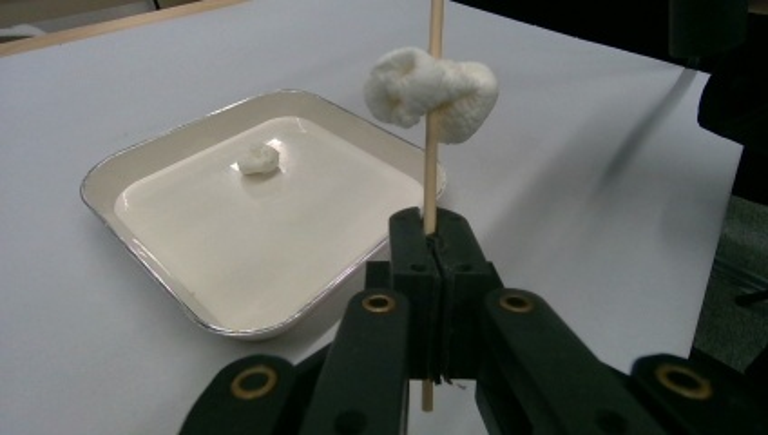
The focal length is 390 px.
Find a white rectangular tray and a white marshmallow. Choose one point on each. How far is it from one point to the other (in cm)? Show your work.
White rectangular tray: at (249, 241), depth ≈ 19.6 cm
White marshmallow: at (417, 84), depth ≈ 9.4 cm
Gap in the image plane ≈ 8.7 cm
Depth gap = 19.6 - 9.4 = 10.2 cm
Distance = √(gap in the image plane² + depth gap²) = √(8.7² + 10.2²) = 13.4 cm
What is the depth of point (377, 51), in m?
0.38
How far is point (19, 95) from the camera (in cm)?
28.4
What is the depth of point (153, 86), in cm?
30.7
